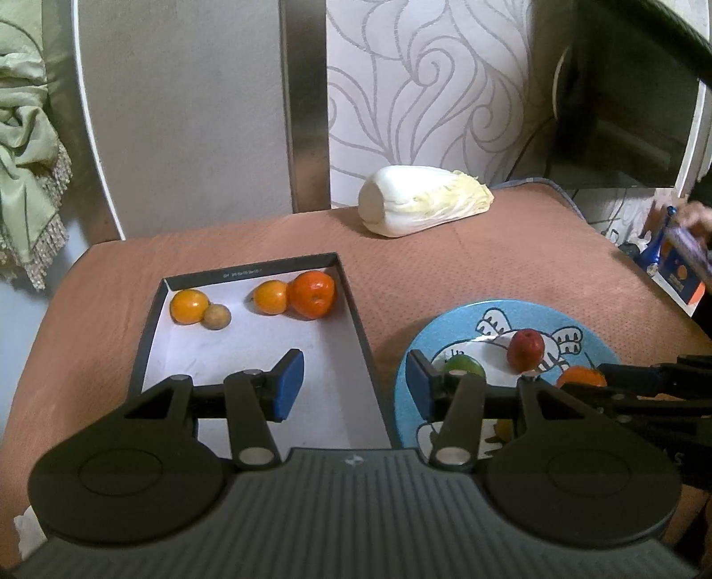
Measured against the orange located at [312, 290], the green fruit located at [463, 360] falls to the right in the image.
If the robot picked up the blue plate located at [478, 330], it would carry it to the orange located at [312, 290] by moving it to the left in the frame.
